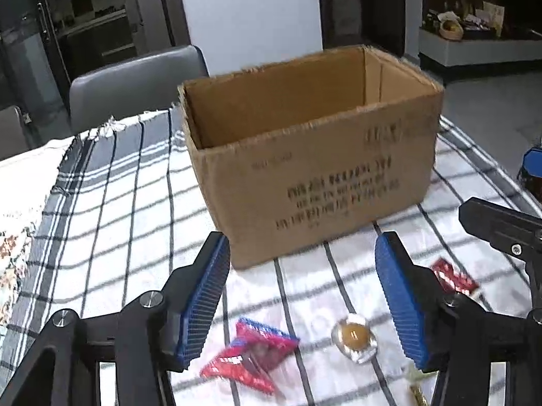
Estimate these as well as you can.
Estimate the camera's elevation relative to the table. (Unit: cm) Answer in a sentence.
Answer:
It's 27.4 centimetres up.
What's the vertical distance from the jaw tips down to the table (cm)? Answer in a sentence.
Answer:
The drop is 16.9 centimetres.
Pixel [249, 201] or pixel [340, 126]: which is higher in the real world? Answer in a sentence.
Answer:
Pixel [340, 126] is higher.
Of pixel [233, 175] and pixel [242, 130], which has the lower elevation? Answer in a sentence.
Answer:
It's pixel [242, 130].
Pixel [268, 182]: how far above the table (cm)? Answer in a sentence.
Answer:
It's 11.0 centimetres up.
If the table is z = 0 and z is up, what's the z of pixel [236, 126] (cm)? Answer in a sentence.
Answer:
Its height is 8.6 centimetres.
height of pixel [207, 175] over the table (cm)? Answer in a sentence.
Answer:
Its height is 13.4 centimetres.
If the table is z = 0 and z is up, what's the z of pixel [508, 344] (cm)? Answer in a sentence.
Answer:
It's 20.3 centimetres up.
